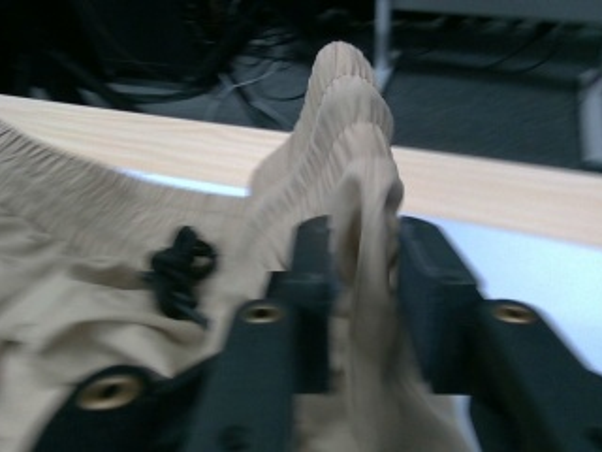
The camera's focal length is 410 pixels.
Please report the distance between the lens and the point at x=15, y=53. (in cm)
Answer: 129.5 cm
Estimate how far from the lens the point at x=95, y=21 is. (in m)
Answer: 1.309 m
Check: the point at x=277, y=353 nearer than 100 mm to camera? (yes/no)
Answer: Yes
